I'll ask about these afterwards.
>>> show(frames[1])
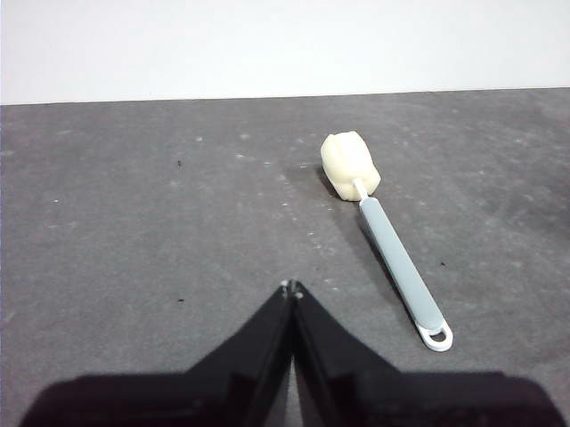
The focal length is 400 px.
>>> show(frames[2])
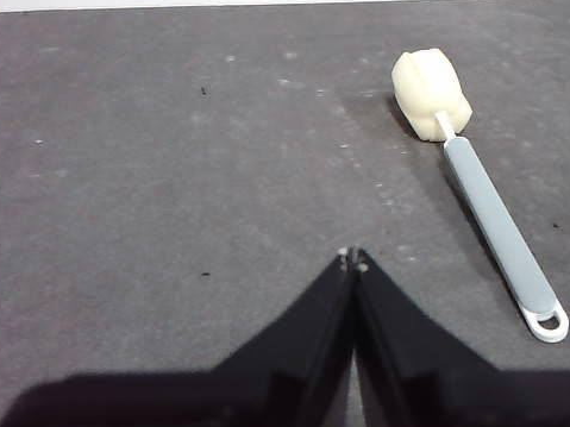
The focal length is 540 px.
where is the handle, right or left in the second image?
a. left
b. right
b. right
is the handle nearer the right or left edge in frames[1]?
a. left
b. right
b. right
